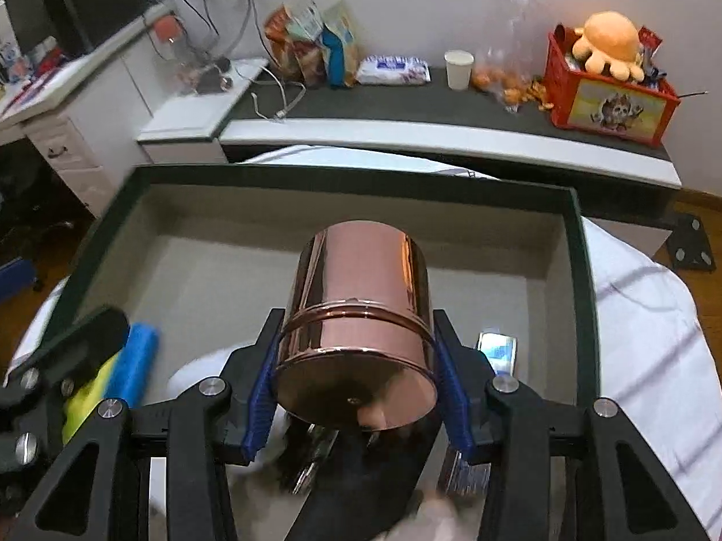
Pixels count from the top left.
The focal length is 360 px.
The breadth of the copper-coloured metal cup is about 4.0 centimeters.
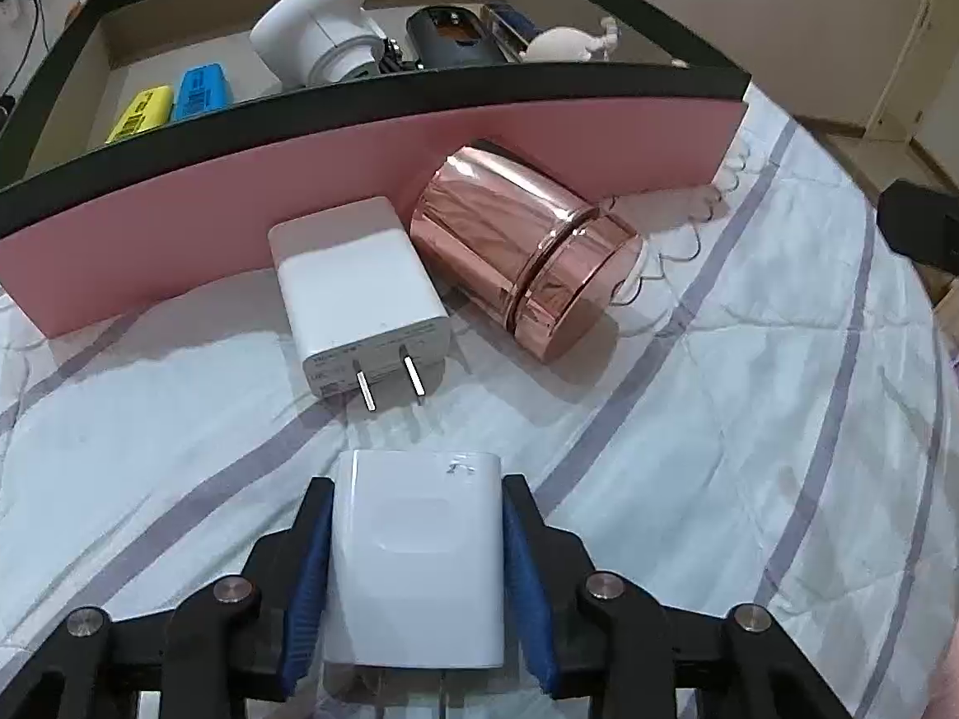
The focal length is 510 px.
The breadth of the white plug adapter seen at (367, 315) is about 3.8 centimeters.
